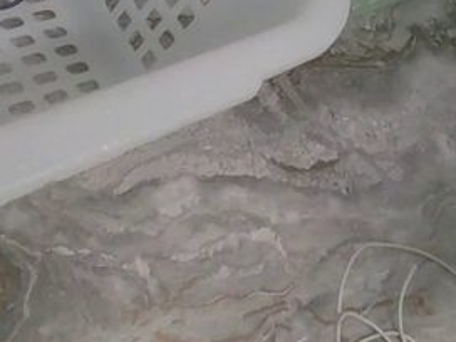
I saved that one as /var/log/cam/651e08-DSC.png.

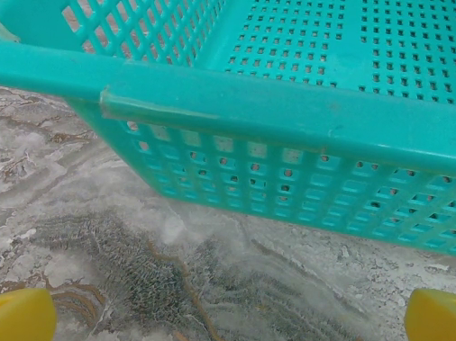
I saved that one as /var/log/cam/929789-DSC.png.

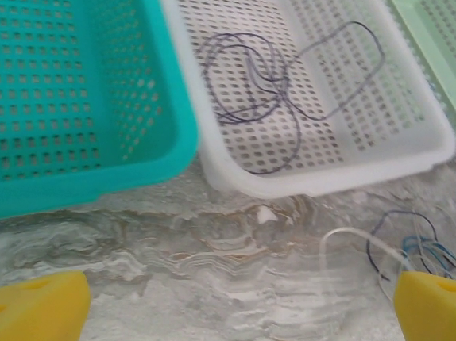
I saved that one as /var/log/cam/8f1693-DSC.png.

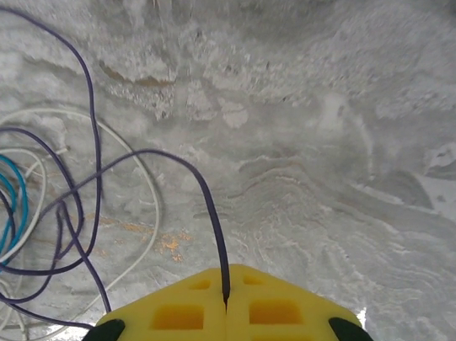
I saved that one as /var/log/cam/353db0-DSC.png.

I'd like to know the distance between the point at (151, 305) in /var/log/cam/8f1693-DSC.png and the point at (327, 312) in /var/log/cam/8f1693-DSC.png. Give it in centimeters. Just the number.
16.3
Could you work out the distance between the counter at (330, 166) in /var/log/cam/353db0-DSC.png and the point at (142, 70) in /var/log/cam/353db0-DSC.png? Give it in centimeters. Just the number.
10.2
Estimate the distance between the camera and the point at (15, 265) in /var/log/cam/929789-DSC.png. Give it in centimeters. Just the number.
16.3
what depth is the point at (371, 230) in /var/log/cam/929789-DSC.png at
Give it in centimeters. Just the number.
15.5
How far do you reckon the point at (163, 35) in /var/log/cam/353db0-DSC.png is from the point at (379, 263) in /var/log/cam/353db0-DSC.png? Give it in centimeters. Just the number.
15.0
